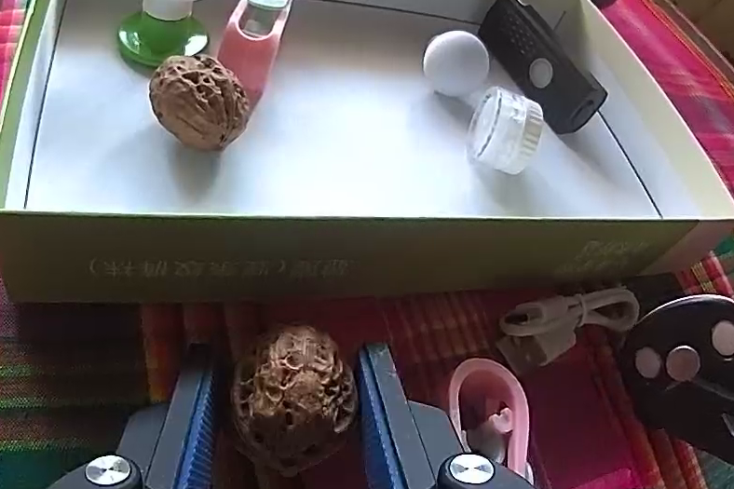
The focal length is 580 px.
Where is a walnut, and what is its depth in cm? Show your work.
Location: (292, 386)
Edge pixels: (235, 427), (348, 369)
Size in pixels = √((348 − 235)² + (427 − 369)²) = 127 px
Real size ≈ 2.5 cm
Distance = focal length × real size / size in pixels = 580 × 2.5 / 127 = 11.4 cm
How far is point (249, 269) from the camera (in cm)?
12.8
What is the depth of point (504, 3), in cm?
23.1
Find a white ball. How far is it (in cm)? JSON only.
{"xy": [458, 61], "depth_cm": 20.2}
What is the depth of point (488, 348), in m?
0.15
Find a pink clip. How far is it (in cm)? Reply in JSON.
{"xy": [495, 394], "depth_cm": 12.7}
